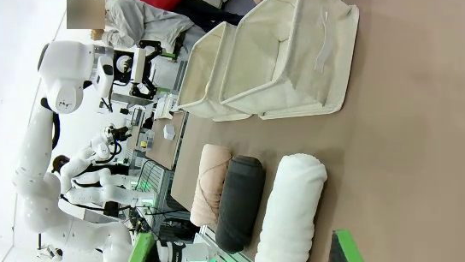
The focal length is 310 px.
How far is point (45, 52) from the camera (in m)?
0.552
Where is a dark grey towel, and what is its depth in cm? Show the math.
Pixel: (239, 202)
Edges: (229, 253), (250, 157)
Size in pixels = sqrt((250 - 229)**2 + (253 - 157)**2) = 98 px
Physical size ~ 21.1 cm
Distance = focal length * physical size / size in pixels = 310 * 21.1 / 98 = 66.7 cm
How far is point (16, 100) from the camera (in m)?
3.933
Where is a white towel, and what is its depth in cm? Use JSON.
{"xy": [291, 217], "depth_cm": 47.0}
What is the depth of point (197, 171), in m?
1.057
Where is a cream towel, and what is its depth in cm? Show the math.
Pixel: (208, 182)
Edges: (200, 226), (218, 146)
Size in pixels = sqrt((218 - 200)**2 + (226 - 146)**2) = 82 px
Physical size ~ 21.7 cm
Distance = focal length * physical size / size in pixels = 310 * 21.7 / 82 = 82.0 cm
